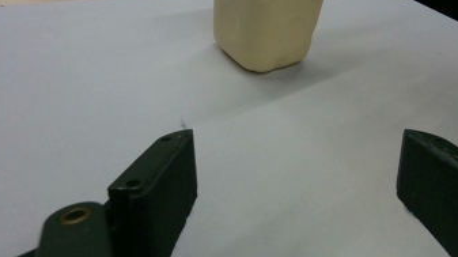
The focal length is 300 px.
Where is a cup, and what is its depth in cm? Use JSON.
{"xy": [271, 10], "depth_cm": 24.1}
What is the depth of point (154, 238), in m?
0.07
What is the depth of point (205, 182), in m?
0.20
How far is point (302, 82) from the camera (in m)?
0.30
